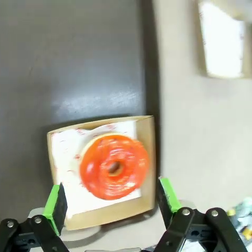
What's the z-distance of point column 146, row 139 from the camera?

258 mm

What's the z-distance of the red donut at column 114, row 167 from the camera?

241 mm

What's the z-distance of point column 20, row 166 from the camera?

229 mm

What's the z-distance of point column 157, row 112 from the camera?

266 mm

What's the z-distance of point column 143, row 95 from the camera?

273 mm

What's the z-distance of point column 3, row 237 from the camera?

68 mm

